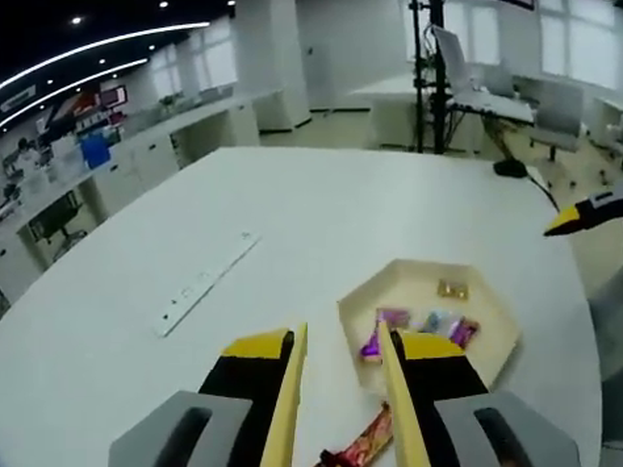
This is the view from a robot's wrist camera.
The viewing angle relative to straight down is 55 degrees.
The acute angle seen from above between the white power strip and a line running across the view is 60 degrees.
